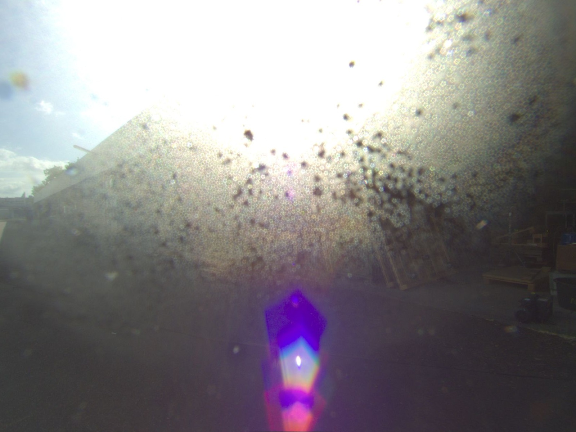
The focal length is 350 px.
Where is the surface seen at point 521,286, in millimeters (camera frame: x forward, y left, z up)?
(6104, -4057, -1175)

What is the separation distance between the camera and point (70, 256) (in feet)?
38.2

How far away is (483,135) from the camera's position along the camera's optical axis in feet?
43.0

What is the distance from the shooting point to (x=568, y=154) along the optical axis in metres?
15.3

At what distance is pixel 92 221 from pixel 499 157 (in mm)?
27165

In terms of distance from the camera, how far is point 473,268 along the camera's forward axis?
796cm

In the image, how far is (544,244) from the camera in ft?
25.5

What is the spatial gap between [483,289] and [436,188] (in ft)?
23.3

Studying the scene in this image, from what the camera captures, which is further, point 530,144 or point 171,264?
point 530,144

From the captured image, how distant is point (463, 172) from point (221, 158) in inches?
651

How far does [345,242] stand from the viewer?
7.66 metres

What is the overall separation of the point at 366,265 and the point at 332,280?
0.71 m

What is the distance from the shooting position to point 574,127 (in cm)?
1388

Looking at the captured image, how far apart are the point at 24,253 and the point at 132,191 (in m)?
9.54

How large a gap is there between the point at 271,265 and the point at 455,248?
4230mm

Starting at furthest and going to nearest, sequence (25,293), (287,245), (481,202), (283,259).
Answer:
(481,202) > (287,245) > (283,259) > (25,293)

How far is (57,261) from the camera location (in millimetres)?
10362

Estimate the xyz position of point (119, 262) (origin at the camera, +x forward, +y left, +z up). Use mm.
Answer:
(9898, 4732, -1261)

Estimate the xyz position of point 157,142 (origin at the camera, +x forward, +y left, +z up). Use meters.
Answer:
(14.11, 5.18, 2.82)

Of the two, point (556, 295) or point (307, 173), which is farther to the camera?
point (307, 173)

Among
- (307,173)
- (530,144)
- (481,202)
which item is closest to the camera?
(307,173)

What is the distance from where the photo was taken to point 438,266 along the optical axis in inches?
273

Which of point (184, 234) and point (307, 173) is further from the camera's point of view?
point (184, 234)
